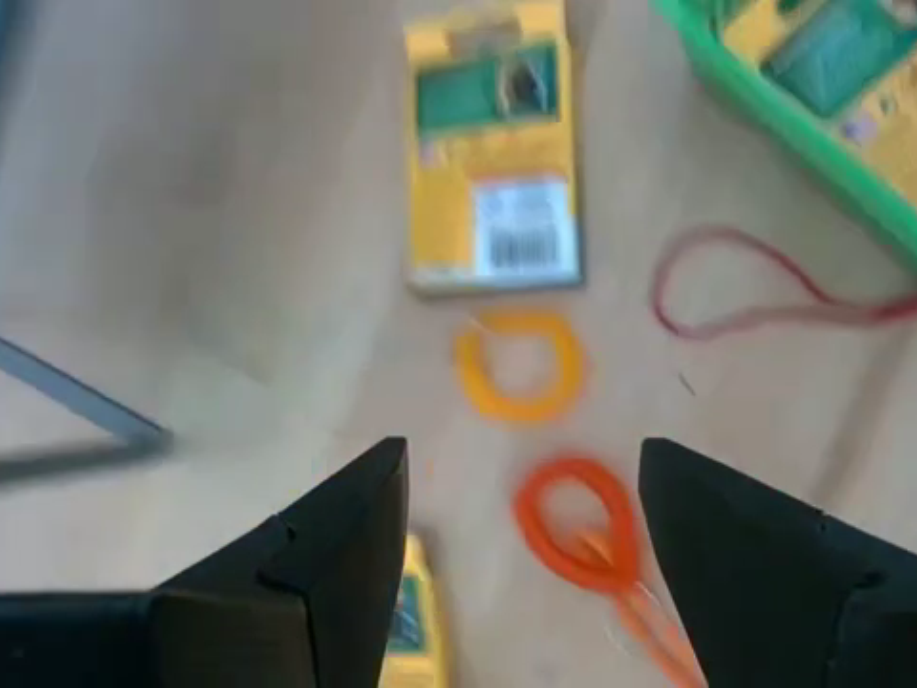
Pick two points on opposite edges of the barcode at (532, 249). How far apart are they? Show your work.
Real span ≈ 2.8 cm
Edges: (489, 253), (558, 248)
Apparent span = √((558 − 489)² + (253 − 248)²) = 69 px
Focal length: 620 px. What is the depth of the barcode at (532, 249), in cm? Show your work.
Distance = focal length × real span ÷ apparent span = 620 × 2.8 ÷ 69 = 25.2 cm
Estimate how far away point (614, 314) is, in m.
0.25
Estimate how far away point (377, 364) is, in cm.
28.1
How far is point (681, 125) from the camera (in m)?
0.24
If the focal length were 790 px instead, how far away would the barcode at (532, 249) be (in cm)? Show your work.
Distance = focal length × real span ÷ apparent span = 790 × 2.8 ÷ 69 = 32.1 cm
